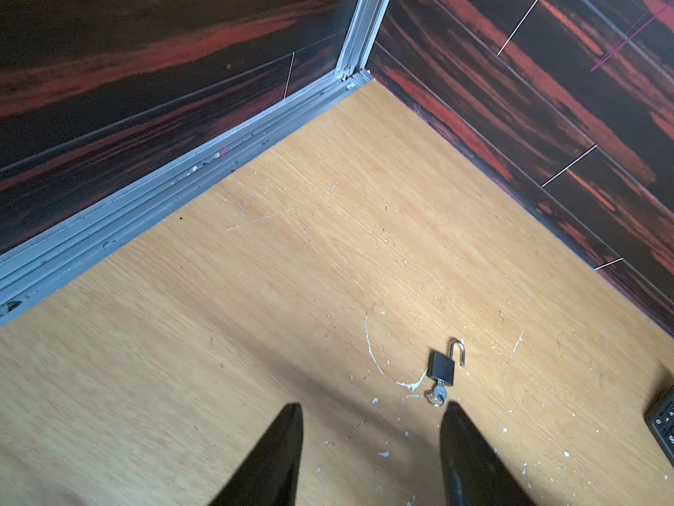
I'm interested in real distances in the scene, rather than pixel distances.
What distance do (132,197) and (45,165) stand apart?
0.247 ft

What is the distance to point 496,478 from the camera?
0.058 m

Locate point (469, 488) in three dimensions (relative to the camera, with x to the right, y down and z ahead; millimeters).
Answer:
(32, 53, 63)

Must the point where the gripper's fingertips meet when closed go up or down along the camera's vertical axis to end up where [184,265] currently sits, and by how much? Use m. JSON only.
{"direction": "up", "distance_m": 0.041}

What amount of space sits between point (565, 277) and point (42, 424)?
27.94 inches

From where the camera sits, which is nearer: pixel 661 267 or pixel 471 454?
pixel 471 454

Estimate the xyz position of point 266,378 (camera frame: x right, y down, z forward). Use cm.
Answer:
(-6.5, 11.3, 27.8)

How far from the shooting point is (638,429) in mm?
391

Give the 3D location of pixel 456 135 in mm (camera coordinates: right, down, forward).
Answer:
(259, -235, 586)

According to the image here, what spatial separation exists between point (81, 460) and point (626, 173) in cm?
77.3

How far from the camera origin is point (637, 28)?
350 mm

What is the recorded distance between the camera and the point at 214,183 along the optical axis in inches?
14.02

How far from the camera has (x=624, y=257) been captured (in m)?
0.524

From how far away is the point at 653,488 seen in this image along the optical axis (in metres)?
0.350

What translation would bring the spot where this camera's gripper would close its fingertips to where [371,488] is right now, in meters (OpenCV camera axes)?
(0.023, 0.154, 0.168)

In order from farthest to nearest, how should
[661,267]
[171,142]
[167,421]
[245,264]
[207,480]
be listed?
[661,267]
[171,142]
[245,264]
[167,421]
[207,480]

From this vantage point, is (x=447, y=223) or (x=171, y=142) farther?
(x=447, y=223)

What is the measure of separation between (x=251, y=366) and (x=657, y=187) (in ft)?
2.244

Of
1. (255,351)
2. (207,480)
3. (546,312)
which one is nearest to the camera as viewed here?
(207,480)

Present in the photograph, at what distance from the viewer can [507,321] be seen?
405mm

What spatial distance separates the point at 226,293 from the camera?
0.303 m

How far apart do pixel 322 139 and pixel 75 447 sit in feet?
1.331

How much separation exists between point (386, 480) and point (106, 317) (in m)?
0.287

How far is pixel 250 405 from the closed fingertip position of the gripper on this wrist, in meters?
0.207

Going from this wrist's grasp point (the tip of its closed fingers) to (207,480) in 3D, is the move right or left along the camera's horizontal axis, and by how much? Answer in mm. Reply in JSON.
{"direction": "left", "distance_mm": 38}

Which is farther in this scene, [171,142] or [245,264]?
[171,142]

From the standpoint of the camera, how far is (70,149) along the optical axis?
0.938 ft
